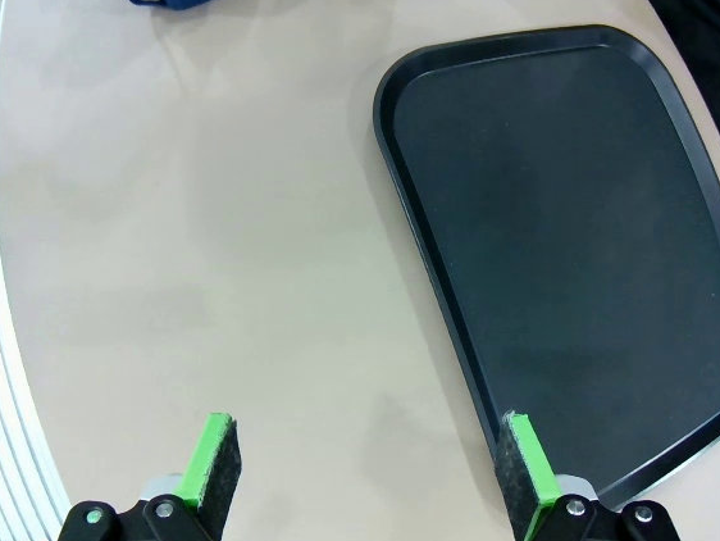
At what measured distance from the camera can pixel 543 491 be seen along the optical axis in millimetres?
91

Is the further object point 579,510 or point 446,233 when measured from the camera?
point 446,233

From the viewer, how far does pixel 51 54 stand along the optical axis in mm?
295

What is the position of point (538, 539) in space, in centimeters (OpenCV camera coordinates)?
(3.5, 5.2, 7.5)

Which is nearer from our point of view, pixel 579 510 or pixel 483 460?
pixel 579 510

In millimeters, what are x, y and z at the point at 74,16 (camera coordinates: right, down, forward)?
(-246, -223, 301)

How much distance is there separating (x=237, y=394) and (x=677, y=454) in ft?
1.043

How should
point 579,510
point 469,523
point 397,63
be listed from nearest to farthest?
point 579,510 → point 469,523 → point 397,63

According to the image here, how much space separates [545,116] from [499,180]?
67mm

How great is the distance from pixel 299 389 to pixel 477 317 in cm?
11.7

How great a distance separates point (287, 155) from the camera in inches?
11.42

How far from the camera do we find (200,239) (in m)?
0.280

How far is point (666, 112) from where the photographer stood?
1.018 feet

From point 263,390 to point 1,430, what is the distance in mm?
376

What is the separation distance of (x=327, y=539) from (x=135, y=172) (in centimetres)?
27.2

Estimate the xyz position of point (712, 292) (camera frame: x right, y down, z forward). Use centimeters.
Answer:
(28.0, 1.4, 29.0)

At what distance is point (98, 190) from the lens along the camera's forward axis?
0.922 ft

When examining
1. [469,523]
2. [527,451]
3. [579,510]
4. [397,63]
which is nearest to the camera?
[579,510]

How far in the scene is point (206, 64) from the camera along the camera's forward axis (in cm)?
29.8

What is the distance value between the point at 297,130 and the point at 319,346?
0.460 ft

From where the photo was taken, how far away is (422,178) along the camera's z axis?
0.947 ft

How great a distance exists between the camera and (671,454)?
0.882 ft

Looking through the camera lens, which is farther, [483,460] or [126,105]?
[126,105]
